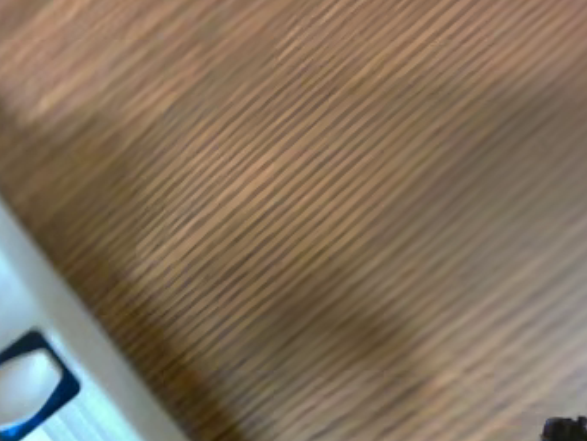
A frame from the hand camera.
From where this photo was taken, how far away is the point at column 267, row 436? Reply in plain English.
The z-distance from the camera to the point at column 267, row 436 is 12.2 cm.
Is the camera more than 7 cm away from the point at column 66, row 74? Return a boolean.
True
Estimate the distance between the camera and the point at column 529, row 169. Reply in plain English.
Along the camera's viewing axis, the point at column 529, row 169 is 12.1 cm out.
